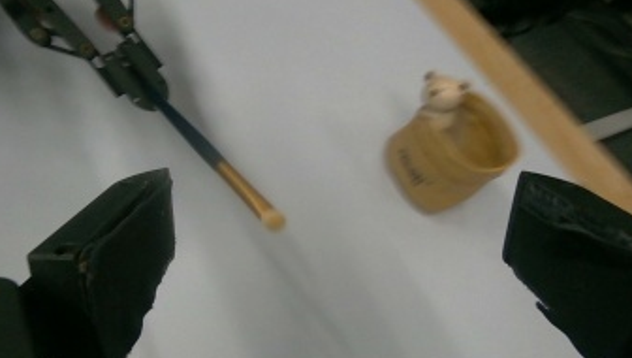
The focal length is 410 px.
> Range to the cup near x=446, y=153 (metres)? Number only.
0.292
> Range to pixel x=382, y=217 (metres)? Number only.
0.339
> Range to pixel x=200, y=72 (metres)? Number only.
0.371
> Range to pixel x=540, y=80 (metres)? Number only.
1.514
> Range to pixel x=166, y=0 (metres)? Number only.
0.406
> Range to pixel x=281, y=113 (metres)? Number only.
0.368
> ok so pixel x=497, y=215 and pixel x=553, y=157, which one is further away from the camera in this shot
pixel x=553, y=157
